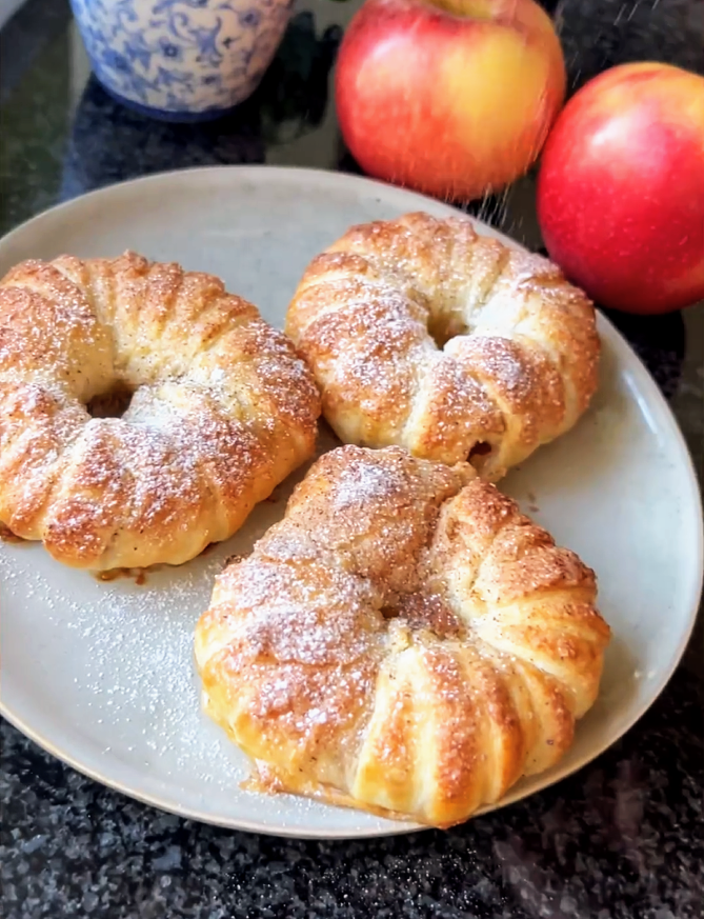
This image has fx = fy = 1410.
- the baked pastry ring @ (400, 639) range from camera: 35 centimeters
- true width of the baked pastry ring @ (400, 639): 10 centimeters
